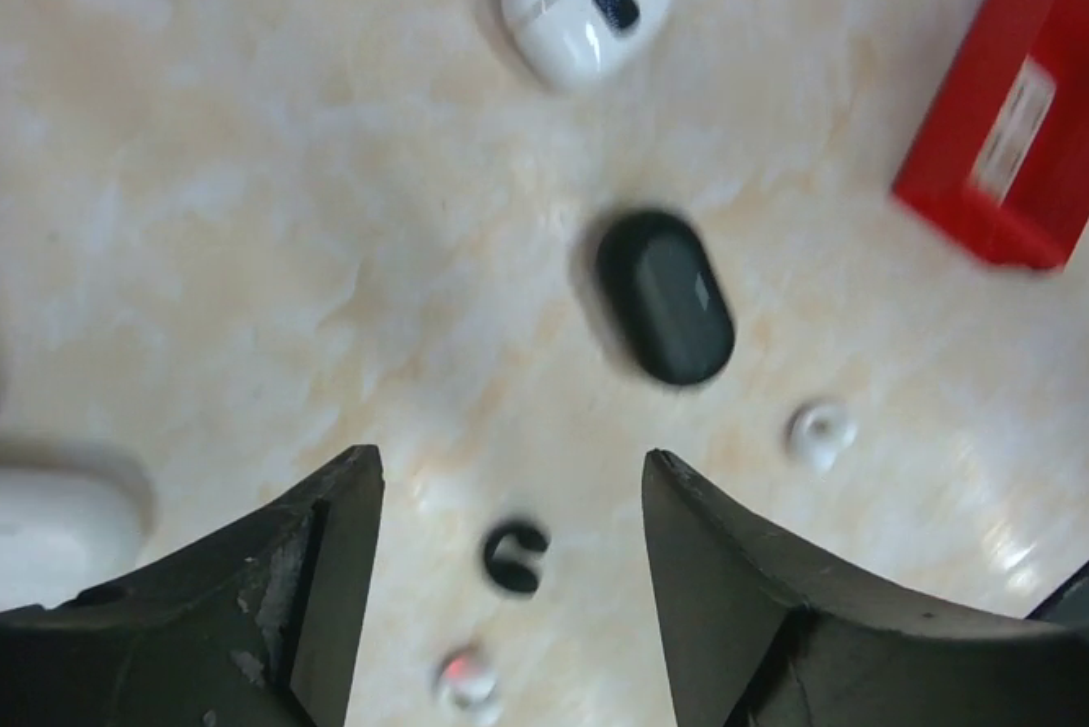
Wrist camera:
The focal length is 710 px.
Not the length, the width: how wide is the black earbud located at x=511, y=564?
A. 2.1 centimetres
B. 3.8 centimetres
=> A
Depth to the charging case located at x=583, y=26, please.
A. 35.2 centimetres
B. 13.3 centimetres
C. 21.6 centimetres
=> C
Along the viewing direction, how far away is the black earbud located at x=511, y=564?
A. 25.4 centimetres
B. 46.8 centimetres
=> A
